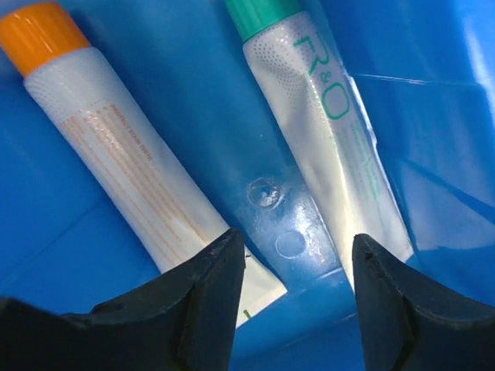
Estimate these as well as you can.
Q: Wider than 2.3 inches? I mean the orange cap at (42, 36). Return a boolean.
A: false
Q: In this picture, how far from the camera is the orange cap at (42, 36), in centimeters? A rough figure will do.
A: 14 centimeters
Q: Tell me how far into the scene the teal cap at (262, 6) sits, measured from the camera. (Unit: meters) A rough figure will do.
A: 0.14 meters
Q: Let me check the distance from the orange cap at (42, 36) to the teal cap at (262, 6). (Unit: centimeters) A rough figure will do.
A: 8 centimeters
